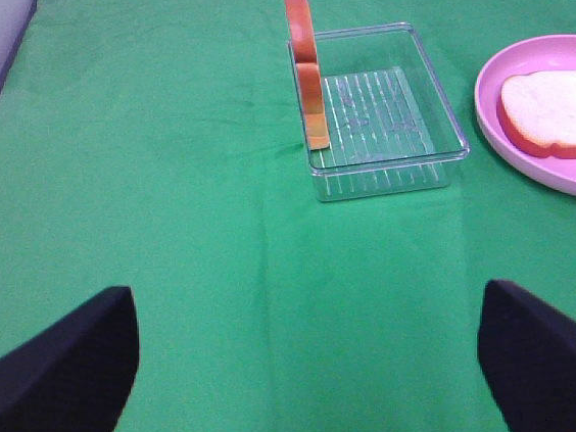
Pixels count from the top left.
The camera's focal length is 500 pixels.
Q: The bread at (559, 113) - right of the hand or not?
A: yes
